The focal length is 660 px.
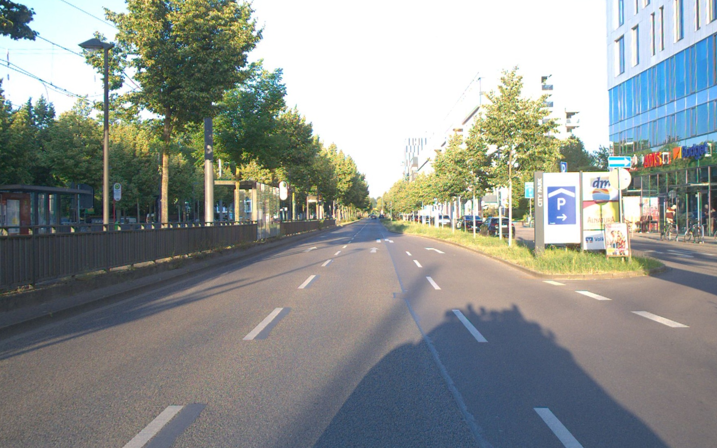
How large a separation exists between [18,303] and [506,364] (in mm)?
7032

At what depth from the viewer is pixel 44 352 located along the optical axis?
742cm

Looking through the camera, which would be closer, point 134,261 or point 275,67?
point 134,261

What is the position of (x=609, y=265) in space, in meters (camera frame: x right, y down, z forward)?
(6.64, 1.05, 17.35)

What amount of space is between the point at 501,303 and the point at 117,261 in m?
7.83

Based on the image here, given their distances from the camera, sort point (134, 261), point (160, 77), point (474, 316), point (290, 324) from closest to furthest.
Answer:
point (290, 324)
point (474, 316)
point (134, 261)
point (160, 77)

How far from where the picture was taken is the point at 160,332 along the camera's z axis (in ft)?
28.1

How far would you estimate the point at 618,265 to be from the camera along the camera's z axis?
17441 millimetres

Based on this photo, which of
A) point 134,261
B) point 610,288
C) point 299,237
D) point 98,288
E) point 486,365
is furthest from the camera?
point 299,237

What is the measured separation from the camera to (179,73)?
18.0 m

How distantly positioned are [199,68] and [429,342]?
40.2 feet

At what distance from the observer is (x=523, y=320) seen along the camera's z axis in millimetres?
9693

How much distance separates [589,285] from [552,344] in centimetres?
696

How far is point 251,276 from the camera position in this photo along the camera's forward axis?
1642cm

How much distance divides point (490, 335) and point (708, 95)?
34.4 metres

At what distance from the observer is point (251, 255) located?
24.4 m

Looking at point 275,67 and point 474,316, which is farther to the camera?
point 275,67

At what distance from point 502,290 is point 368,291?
272 centimetres

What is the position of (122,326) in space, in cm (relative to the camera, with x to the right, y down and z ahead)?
(-323, 134, 909)

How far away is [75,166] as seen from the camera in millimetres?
37506

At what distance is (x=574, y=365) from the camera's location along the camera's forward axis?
6.73m

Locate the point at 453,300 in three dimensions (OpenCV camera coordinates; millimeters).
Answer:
(1744, 1334, 12084)

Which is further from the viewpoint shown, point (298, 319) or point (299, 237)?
point (299, 237)
